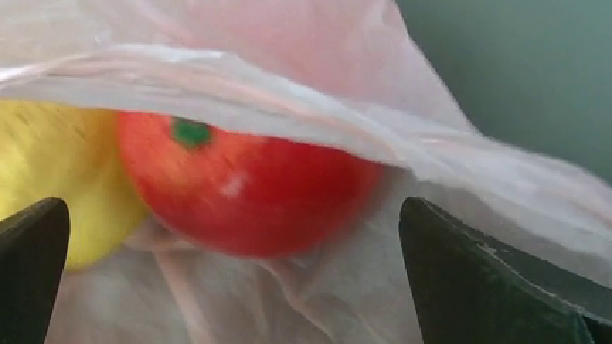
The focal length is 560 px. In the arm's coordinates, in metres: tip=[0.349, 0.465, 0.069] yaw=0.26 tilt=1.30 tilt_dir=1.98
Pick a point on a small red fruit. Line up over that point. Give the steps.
Small red fruit: pixel (248, 188)
Going straight down, the gripper lands at: (233, 210)
Offset right in the picture ≈ 0.008 m
Offset up in the picture ≈ 0.003 m
Picture right, in the arm's axes = (cos(yaw), sin(yaw)) = (cos(0.26), sin(0.26)) = (0.966, 0.257)
Picture up, in the arm's axes = (-sin(yaw), cos(yaw)) = (-0.257, 0.966)
Move = offset right × picture right + offset up × picture up = 0.008 × (0.966, 0.257) + 0.003 × (-0.257, 0.966) = (0.007, 0.005) m
Target = tip + move = (0.349, 0.465) + (0.007, 0.005) = (0.356, 0.470) m
Distance to move = √(0.007² + 0.005²) = 0.009 m
Lined up before the move (within 0.02 m)? 0.009 < 0.02, so yes
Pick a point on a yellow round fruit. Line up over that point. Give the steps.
Yellow round fruit: pixel (9, 164)
Going straight down, the gripper lands at: (233, 210)
Offset right in the picture ≈ -0.058 m
Offset up in the picture ≈ 0.014 m
Picture right, in the arm's axes = (cos(yaw), sin(yaw)) = (cos(0.26), sin(0.26)) = (0.966, 0.257)
Picture up, in the arm's axes = (-sin(yaw), cos(yaw)) = (-0.257, 0.966)
Move = offset right × picture right + offset up × picture up = -0.058 × (0.966, 0.257) + 0.014 × (-0.257, 0.966) = (-0.060, -0.001) m
Target = tip + move = (0.349, 0.465) + (-0.060, -0.001) = (0.289, 0.464) m
Distance to move = √((-0.060)² + (-0.001)²) = 0.060 m
Lined up before the move (within 0.02 m)? 0.060 ≥ 0.02, so no
